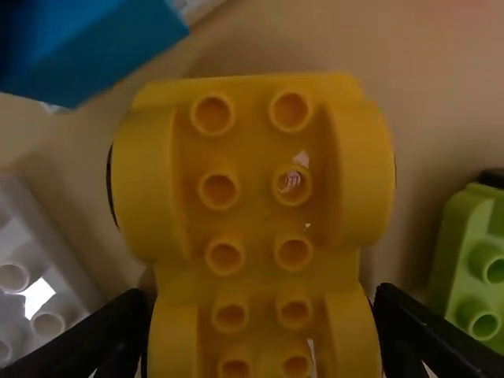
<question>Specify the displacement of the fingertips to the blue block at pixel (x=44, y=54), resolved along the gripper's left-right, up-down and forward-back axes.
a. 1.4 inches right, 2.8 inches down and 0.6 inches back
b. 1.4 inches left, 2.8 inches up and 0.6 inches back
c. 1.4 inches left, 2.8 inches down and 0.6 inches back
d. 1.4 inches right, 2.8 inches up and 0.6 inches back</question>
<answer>b.</answer>
